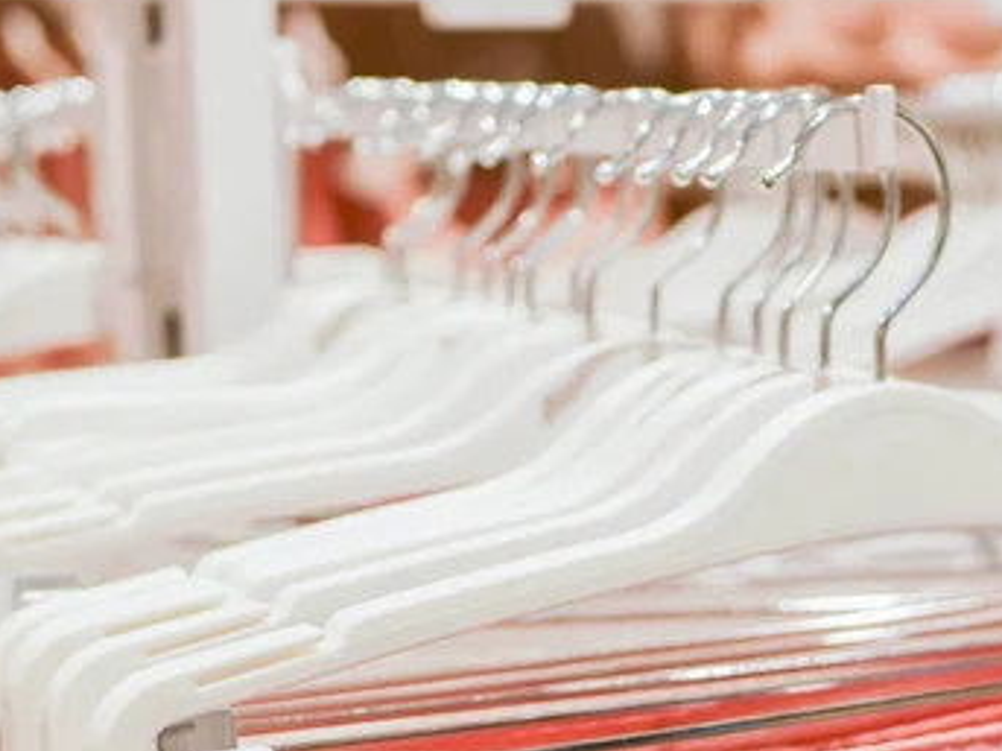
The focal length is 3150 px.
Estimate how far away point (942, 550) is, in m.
1.02
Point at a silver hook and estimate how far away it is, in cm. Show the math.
Position in the image: (939, 208)
Opposite edges: (848, 97), (886, 378)
Apparent span = sqrt((886 - 848)**2 + (378 - 97)**2) = 284 px
Real span ~ 7.1 cm
Distance from the camera = focal length * real span / apparent span = 3150 * 7.1 / 284 = 78.8 cm
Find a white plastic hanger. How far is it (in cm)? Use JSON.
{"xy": [740, 521], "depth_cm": 74.5}
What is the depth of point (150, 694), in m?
0.70
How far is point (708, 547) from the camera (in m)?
0.74
